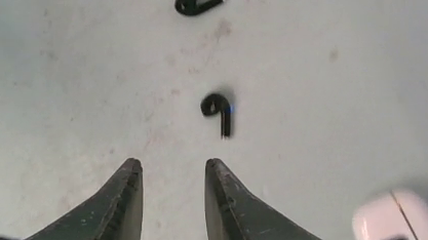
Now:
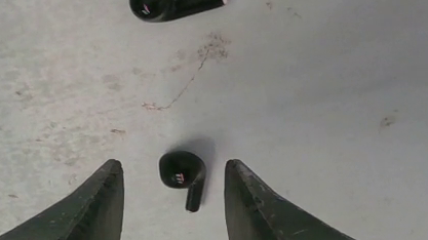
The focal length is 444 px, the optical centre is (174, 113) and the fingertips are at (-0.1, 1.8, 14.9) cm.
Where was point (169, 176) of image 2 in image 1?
[207, 108]
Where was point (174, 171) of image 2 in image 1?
[210, 104]
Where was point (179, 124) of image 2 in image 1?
[209, 79]
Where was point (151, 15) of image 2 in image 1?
[185, 12]
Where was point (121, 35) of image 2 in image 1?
[172, 29]
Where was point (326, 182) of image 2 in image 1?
[307, 103]
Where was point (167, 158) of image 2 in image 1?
[204, 100]
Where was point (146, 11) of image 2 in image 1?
[183, 9]
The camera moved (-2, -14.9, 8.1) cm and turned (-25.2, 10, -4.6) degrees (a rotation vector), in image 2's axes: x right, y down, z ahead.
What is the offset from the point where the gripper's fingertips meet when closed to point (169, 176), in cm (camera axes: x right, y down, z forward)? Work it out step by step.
Same point in image 1: (207, 108)
Lens distortion: small
Corrected for the turn = (207, 108) rotated by (25.2, -10, 4.6) degrees = (136, -103)
Shift in y = -103 - 176 = -279 px
Pixels from centre = -103 - 113 = -216 px
Depth = (focal length × move down - pixels from centre × move ahead) / shift = (444 × (-14.9) - (-216) × 8.1) / (-279) = (-6615.6 - (-1749.6)) / (-279) = -4866 / (-279) = 17.4 cm
Right of the camera = (x - centre x) × depth / focal length = (169 - 174) × 17.4 / 444 = -0.2 cm
Down from the camera = (y - centre y) × depth / focal length = (176 - 113) × 17.4 / 444 = 2.5 cm
From the fingertips = (right, down, depth) - fingertips = (-0.2, 2.5, 17.4) - (-0.1, 1.8, 14.9) = (-0.1, 0.7, 2.5) cm
Between the fingers? no
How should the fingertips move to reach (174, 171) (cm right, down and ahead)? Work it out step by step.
Same point in image 1: (210, 104)
Lens distortion: small
Corrected for the turn = (210, 104) rotated by (25.2, -10, 4.6) degrees = (140, -107)
Shift in y = -107 - 171 = -278 px
Pixels from centre = -107 - 113 = -220 px
Depth = (focal length × move down - pixels from centre × move ahead) / shift = (444 × (-14.9) - (-220) × 8.1) / (-278) = (-6615.6 - (-1782)) / (-278) = -4833.6 / (-278) = 17.4 cm
Right of the camera = (x - centre x) × depth / focal length = (174 - 174) × 17.4 / 444 = 0.0 cm
Down from the camera = (y - centre y) × depth / focal length = (171 - 113) × 17.4 / 444 = 2.3 cm
From the fingertips = (right, down, depth) - fingertips = (0.0, 2.3, 17.4) - (-0.1, 1.8, 14.9) = (0.1, 0.5, 2.5) cm
Between the fingers? no
